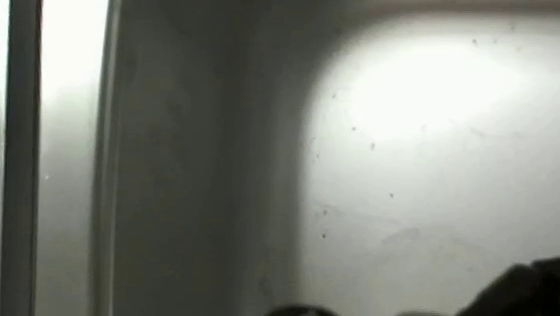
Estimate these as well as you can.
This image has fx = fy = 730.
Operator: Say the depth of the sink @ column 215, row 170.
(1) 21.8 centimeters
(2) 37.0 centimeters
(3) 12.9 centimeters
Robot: 2
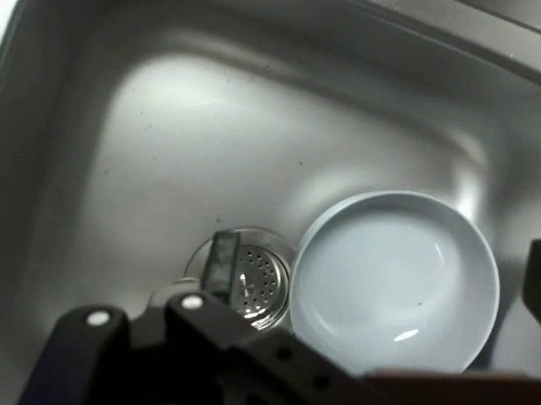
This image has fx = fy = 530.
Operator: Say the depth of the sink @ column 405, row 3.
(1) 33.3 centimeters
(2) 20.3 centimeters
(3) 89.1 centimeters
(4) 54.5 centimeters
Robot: 1
